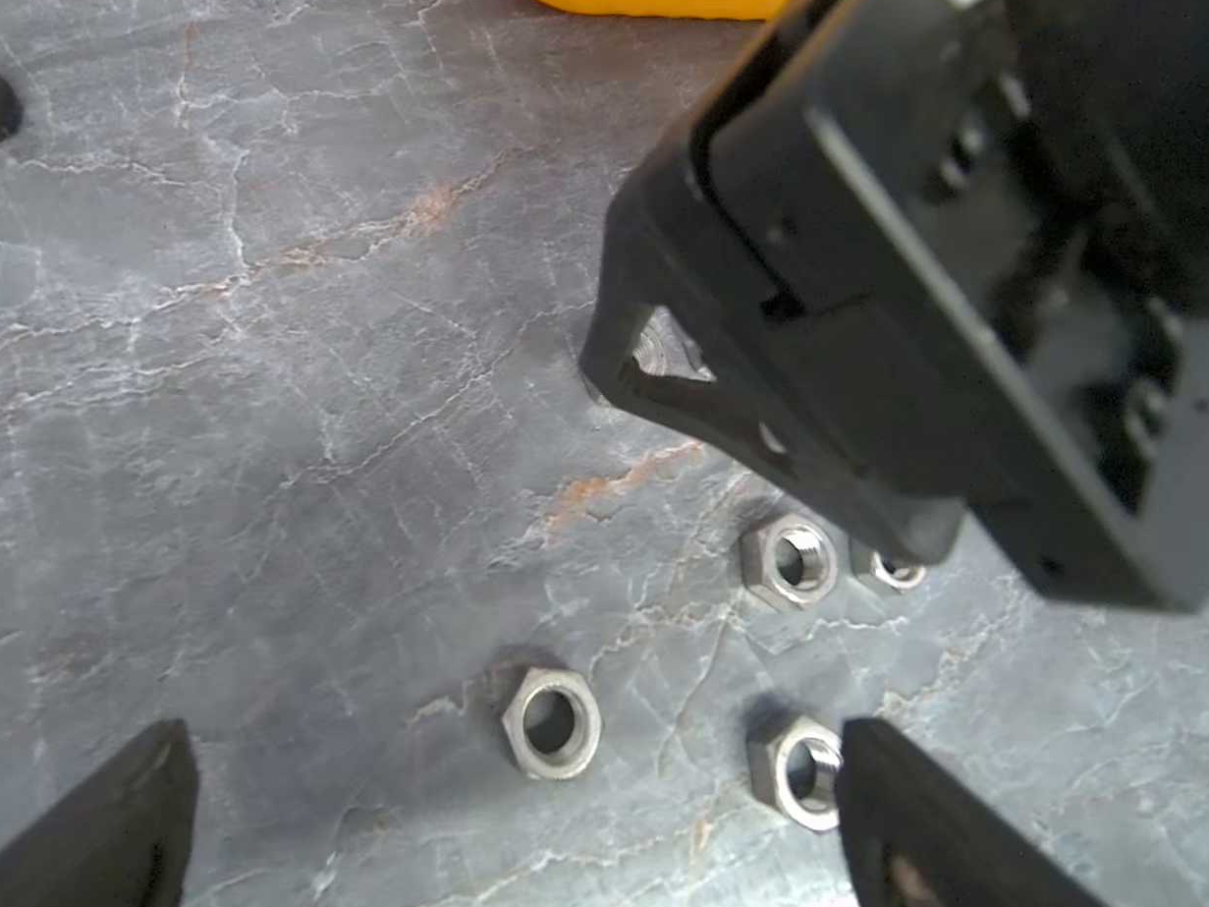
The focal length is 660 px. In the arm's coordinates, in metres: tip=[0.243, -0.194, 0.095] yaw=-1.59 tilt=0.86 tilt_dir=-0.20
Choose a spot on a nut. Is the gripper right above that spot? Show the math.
Nut: pixel (549, 720)
Spot straight below the gripper: (441, 707)
Error right in the picture: about 0.029 m
Error up in the picture: about -0.002 m
Picture right, in the arm's axes = (cos(yaw), sin(yaw)) = (cos(-1.59), sin(-1.59)) = (-0.019, -1.000)
Picture up, in the arm's axes = (-sin(yaw), cos(yaw)) = (1.000, -0.019)
Move = error right * picture right + error up * picture up = 0.029 * (-0.019, -1.000) + (-0.002) * (1.000, -0.019) = (-0.003, -0.029) m
Goal = tip + move = (0.243, -0.194) + (-0.003, -0.029) = (0.240, -0.223) m
Length of the move = sqrt((-0.003)^2 + (-0.029)^2) = 0.029 m
Lined up (within 0.02 m)? 0.029 >= 0.02, so no
